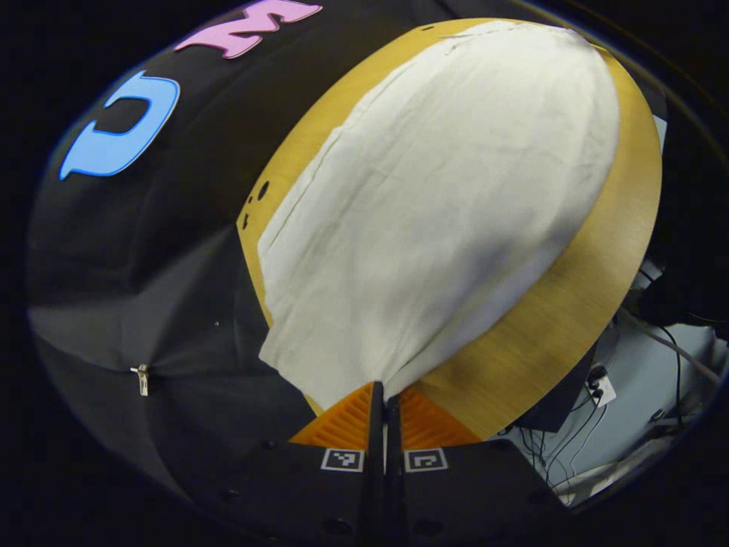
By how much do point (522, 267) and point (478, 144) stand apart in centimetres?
10.4

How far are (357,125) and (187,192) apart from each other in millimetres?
502

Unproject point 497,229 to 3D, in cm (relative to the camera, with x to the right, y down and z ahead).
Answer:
(7.2, -2.8, 11.6)

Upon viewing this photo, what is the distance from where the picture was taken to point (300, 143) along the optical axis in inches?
18.85

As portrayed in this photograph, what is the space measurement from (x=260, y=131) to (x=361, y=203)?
54.8cm

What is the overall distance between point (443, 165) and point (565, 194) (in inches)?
3.56

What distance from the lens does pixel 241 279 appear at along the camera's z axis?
0.702m

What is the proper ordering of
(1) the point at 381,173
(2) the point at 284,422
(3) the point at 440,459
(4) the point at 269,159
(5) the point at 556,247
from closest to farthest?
(3) the point at 440,459, (5) the point at 556,247, (1) the point at 381,173, (2) the point at 284,422, (4) the point at 269,159

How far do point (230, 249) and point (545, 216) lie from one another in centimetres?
78.4

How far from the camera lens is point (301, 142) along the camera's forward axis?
0.479 metres

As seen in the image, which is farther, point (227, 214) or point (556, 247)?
point (227, 214)

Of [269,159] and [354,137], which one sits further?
[269,159]

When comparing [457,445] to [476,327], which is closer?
[457,445]

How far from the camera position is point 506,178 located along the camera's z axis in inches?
4.57

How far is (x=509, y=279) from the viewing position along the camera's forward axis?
11.1 centimetres

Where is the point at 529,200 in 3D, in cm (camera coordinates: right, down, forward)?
(8.9, -4.6, 10.6)

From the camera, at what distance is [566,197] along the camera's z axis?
90 millimetres

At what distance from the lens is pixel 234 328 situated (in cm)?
63.8

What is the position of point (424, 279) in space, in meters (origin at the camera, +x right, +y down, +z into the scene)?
(0.036, 0.004, 0.143)

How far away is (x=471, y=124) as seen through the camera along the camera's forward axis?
0.142 meters

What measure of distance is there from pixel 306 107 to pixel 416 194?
0.644 m

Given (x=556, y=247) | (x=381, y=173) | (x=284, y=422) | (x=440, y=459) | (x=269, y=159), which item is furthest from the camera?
(x=269, y=159)

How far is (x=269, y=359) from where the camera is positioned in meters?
0.259
